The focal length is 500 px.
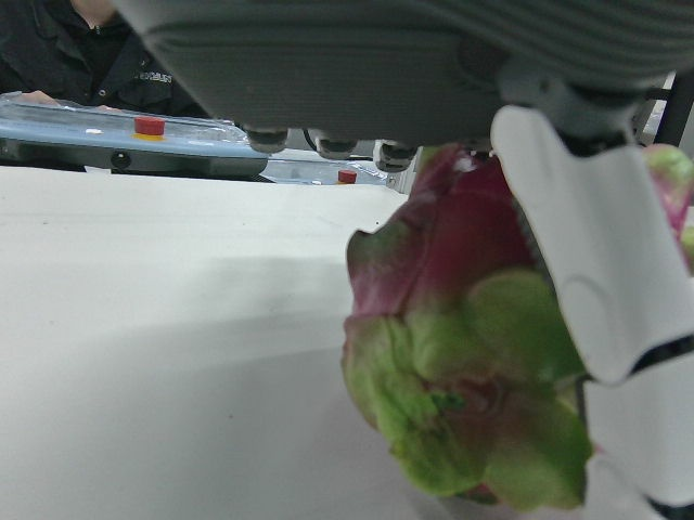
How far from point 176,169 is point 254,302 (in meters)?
0.309

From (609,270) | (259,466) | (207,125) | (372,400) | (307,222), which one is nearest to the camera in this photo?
(609,270)

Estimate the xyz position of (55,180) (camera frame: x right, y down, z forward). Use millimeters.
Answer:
(-222, -59, 379)

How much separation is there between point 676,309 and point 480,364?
0.049m

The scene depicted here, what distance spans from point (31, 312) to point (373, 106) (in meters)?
0.185

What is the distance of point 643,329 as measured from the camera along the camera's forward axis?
0.065m

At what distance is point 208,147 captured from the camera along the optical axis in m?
0.515

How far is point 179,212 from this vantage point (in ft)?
1.185

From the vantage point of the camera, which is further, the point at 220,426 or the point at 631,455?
the point at 220,426

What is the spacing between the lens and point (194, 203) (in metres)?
0.387

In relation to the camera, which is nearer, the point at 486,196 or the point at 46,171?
the point at 486,196

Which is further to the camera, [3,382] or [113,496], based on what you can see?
[3,382]

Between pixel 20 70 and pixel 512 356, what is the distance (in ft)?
4.079

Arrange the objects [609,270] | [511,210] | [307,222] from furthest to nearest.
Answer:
1. [307,222]
2. [511,210]
3. [609,270]

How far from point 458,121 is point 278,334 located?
154 millimetres

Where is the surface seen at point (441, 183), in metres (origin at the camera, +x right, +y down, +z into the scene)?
(0.023, -0.018, 0.123)

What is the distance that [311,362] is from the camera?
210 mm

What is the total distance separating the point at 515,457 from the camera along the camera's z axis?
0.110 metres

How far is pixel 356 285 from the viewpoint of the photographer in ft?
0.455

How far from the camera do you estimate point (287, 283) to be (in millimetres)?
280

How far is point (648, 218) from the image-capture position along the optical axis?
66 millimetres

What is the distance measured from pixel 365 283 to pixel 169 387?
9.1 cm

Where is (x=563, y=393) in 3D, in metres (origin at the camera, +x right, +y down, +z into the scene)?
(0.045, 0.028, 0.105)
